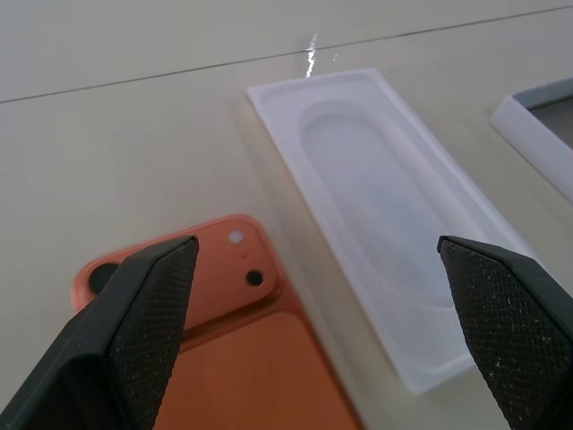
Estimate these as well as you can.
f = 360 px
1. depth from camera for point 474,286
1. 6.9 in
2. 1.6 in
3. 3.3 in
3.
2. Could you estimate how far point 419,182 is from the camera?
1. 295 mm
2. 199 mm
2.
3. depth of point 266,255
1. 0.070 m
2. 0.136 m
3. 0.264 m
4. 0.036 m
2.
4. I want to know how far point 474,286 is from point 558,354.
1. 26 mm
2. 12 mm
1.
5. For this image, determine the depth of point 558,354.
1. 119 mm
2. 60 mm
2.
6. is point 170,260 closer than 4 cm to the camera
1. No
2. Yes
1.
